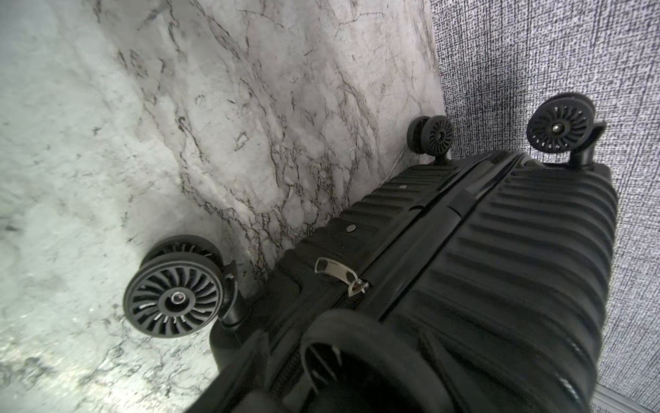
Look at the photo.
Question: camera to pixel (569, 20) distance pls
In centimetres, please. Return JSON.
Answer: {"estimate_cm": 28.9}

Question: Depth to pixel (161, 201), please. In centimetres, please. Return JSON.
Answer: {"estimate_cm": 16.5}

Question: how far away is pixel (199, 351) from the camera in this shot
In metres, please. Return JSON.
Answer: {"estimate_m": 0.200}

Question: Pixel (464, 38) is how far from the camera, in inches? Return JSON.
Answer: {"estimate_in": 13.8}

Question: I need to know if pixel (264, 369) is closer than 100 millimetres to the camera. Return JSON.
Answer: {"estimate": true}

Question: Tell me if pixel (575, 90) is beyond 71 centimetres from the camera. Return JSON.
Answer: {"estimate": false}

